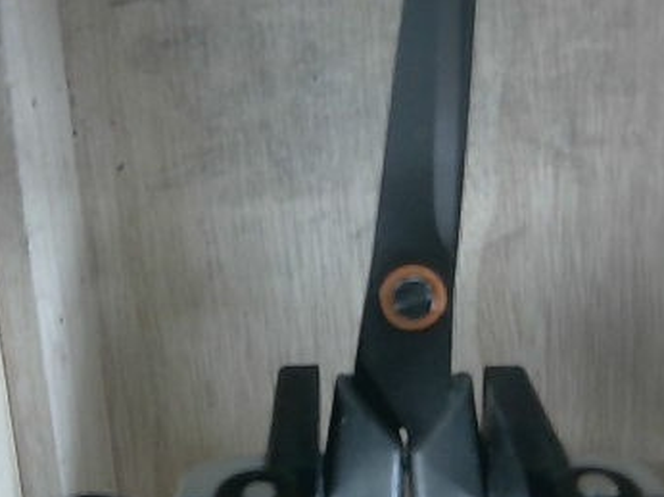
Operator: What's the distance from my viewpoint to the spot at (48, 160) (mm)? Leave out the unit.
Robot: 214
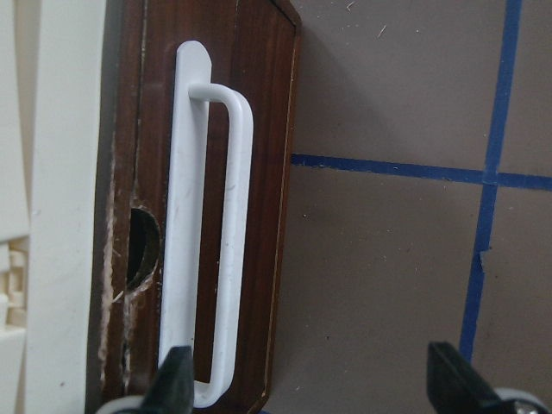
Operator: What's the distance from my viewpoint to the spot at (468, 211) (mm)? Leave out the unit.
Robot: 302
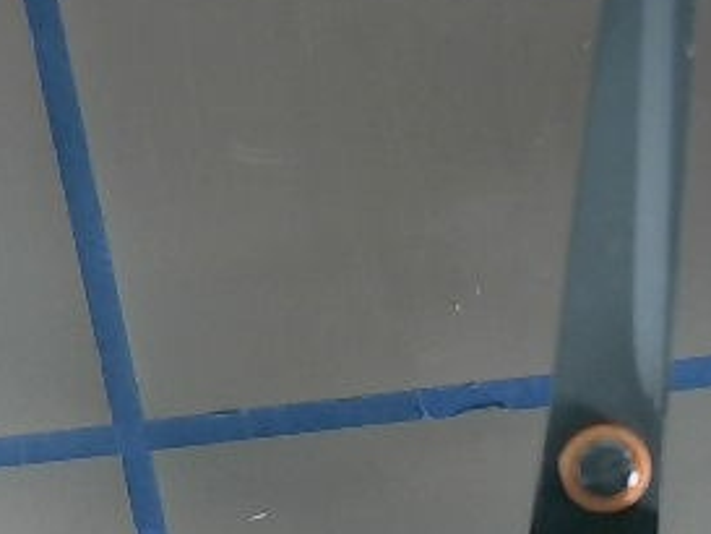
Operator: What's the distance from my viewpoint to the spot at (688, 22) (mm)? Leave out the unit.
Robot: 137
